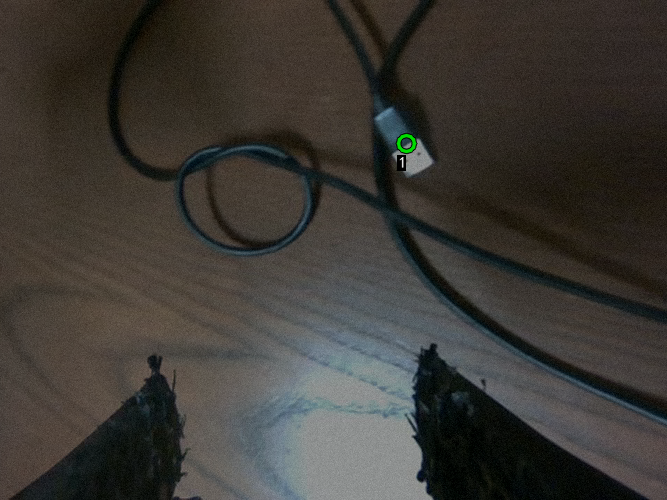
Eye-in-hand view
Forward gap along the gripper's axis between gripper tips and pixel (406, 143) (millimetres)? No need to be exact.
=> 116 mm.
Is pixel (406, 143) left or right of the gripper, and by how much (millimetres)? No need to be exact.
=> Close to 51 mm to the right.
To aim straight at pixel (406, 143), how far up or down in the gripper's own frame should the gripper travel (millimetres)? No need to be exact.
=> Just 33 mm up.
